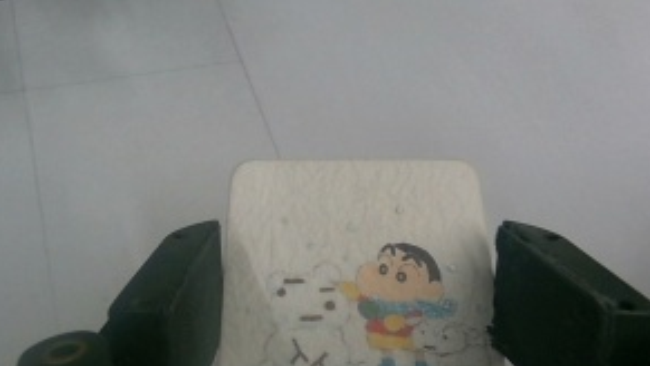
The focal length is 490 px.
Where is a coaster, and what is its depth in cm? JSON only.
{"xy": [358, 304], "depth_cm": 8.7}
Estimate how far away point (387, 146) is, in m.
0.21
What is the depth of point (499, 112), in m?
0.24
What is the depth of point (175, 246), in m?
0.08
